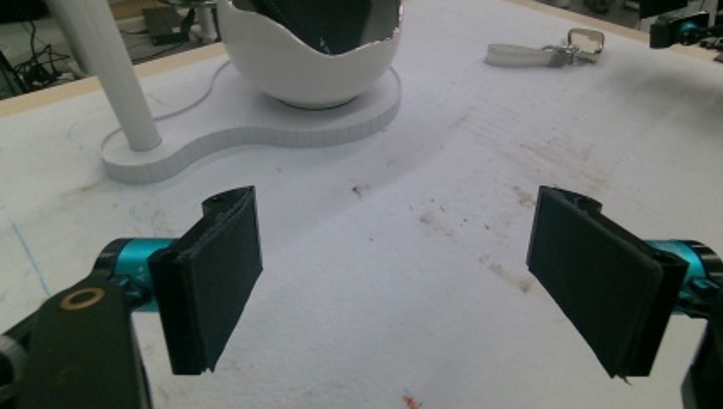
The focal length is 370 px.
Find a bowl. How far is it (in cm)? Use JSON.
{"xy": [309, 60], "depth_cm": 23.7}
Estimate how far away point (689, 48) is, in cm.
48.7
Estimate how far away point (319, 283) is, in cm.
19.6
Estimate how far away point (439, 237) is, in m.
0.223
